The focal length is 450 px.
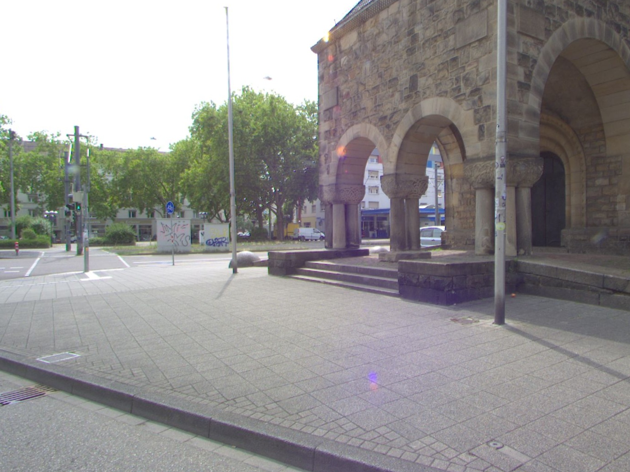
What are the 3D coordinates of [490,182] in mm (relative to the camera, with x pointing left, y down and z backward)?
(-3374, -980, -8444)

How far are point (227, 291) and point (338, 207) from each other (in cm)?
467

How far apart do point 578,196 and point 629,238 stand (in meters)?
1.82

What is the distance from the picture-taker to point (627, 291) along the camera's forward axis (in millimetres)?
6158

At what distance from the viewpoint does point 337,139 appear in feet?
43.0

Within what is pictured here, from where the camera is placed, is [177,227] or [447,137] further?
[177,227]

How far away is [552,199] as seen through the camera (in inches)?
544

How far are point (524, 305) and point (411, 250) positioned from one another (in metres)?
4.46

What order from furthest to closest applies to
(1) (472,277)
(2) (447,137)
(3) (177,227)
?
(3) (177,227), (2) (447,137), (1) (472,277)

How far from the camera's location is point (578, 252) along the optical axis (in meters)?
12.1

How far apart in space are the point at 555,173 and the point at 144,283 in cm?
1260

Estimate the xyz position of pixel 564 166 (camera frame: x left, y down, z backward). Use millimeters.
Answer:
(-7442, -1990, -12867)

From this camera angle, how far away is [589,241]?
38.7 ft

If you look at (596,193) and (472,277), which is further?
(596,193)

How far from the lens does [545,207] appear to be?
554 inches

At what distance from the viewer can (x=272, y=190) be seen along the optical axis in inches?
2500

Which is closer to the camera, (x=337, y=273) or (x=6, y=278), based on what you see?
(x=337, y=273)

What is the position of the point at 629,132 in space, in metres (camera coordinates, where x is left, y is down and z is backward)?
(-8.00, -2.54, -10.86)

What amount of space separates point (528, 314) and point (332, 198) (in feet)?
25.7

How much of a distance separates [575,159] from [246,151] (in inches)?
2017

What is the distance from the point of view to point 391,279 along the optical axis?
909cm

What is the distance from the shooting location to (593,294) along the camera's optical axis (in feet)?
21.7

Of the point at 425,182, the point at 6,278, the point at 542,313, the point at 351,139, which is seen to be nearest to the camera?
the point at 542,313
